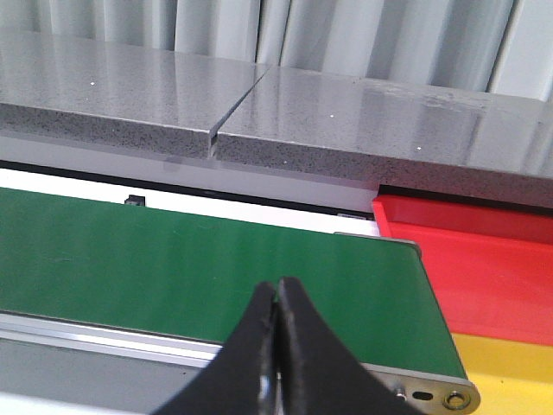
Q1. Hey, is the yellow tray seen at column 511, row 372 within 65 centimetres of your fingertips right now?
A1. Yes.

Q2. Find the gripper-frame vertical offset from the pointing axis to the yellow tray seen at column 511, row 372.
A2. 18.0 centimetres down.

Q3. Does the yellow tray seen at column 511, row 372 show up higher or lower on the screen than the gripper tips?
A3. Lower.

